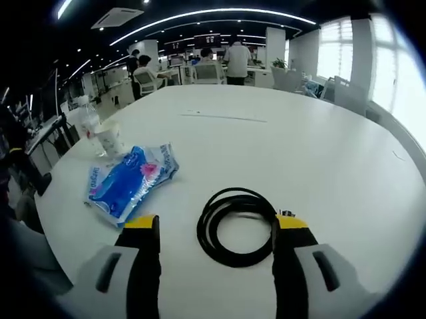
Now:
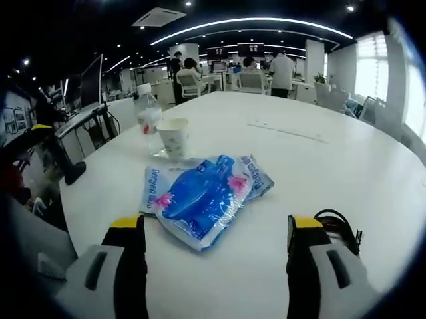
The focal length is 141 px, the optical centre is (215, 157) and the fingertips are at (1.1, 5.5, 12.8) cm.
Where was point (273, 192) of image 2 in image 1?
[184, 174]
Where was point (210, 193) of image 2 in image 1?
[128, 180]
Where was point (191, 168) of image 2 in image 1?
[121, 162]
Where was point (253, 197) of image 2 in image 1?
[163, 179]
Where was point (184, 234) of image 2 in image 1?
[108, 214]
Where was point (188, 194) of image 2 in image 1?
[113, 183]
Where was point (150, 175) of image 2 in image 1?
[91, 172]
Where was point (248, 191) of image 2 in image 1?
[157, 175]
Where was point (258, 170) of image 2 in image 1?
[169, 155]
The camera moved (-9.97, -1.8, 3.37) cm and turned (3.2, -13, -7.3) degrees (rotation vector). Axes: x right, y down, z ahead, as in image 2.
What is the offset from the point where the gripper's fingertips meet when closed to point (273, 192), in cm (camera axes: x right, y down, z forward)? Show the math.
Match in image 1: (184, 174)
Lens distortion: too large to triangulate
Depth by eye: about 22.3 cm
Right of the camera: about 9.9 cm
Down from the camera: about 6.1 cm
From the fingertips = (right, down, depth) - fingertips = (9.9, 6.1, 22.3) - (1.1, 5.5, 12.8) = (8.8, 0.6, 9.5) cm
Between the fingers? no
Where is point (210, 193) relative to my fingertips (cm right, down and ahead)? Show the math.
Match in image 1: (128, 180)
Lens distortion: too large to triangulate
Depth by eye: about 18.1 cm
Right of the camera: about -0.7 cm
Down from the camera: about 4.8 cm
From the fingertips = (right, down, depth) - fingertips = (-0.7, 4.8, 18.1) - (1.1, 5.5, 12.8) = (-1.8, -0.7, 5.3) cm
Between the fingers? no
